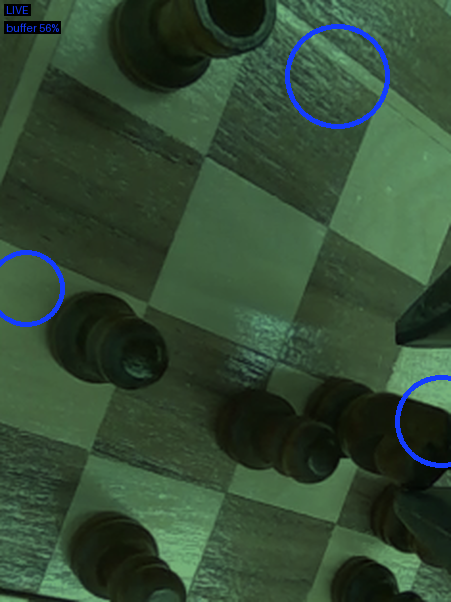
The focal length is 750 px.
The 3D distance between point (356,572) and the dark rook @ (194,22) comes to 5 inches.
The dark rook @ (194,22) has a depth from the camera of 4 inches.
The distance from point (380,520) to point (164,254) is 3 inches.
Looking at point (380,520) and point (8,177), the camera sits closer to point (8,177).
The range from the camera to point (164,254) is 6 inches.
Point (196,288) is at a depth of 6 inches.
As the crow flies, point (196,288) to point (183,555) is 2 inches.
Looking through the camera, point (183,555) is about 6 inches away.
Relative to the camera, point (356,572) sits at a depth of 7 inches.
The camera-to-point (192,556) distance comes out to 6 inches.
